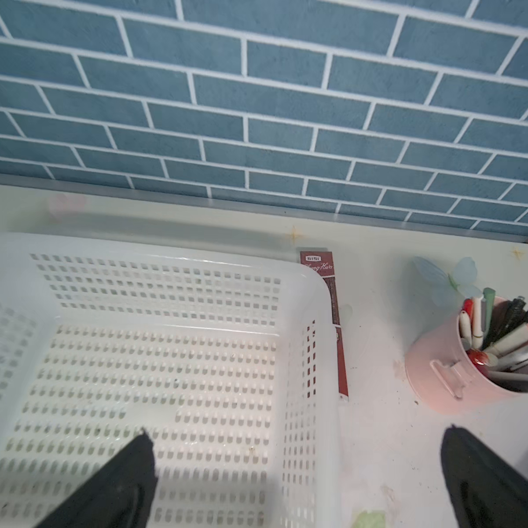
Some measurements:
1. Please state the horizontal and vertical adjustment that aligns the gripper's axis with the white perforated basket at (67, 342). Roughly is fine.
left by 10 inches, then down by 5 inches
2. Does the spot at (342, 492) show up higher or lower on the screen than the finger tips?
lower
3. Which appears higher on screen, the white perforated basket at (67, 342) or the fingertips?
the white perforated basket at (67, 342)
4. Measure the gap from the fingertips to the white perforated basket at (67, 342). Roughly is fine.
14 inches
